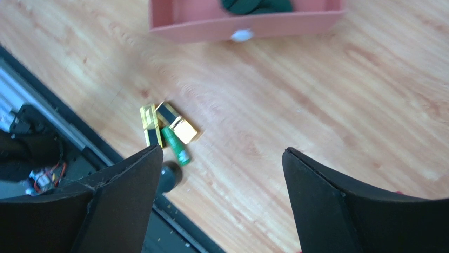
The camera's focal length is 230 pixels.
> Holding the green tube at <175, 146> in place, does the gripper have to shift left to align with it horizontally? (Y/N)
Y.
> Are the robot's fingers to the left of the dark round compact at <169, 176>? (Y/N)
N.
